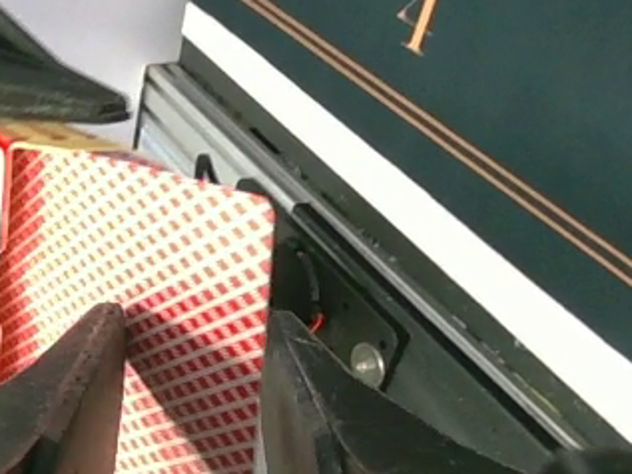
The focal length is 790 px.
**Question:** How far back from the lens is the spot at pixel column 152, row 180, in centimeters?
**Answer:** Somewhere near 13.6 centimeters.

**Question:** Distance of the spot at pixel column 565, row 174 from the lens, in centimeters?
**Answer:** Estimated at 39.4 centimeters.

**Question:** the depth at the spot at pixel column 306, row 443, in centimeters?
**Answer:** I'd estimate 8.6 centimeters.

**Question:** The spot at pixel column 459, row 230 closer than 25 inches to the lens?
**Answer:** yep

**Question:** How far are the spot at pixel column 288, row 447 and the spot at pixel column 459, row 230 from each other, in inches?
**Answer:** Estimated: 14.3 inches.

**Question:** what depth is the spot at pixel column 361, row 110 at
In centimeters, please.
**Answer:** Approximately 50.6 centimeters.

